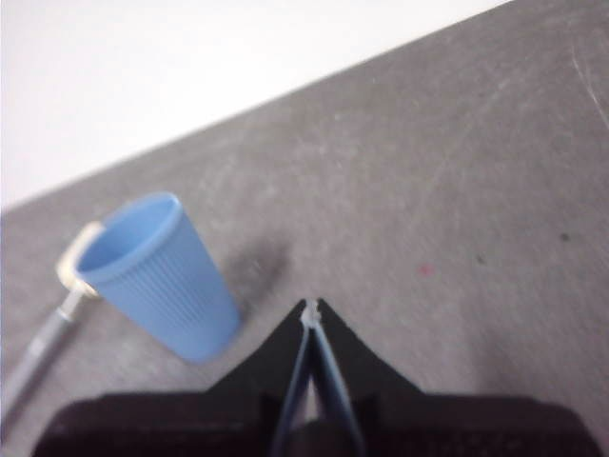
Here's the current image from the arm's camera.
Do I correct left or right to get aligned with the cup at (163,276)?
The answer is left.
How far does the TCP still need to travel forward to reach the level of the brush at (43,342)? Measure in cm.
Around 23.5 centimetres to go.
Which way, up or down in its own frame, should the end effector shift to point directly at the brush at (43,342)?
It's down.
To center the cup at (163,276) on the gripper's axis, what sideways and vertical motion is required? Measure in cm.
Move the gripper 9.5 centimetres left and 5.7 centimetres down.
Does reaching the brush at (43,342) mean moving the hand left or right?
For the brush at (43,342), it's left.
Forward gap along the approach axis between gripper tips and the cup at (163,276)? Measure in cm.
Around 13.1 centimetres to go.
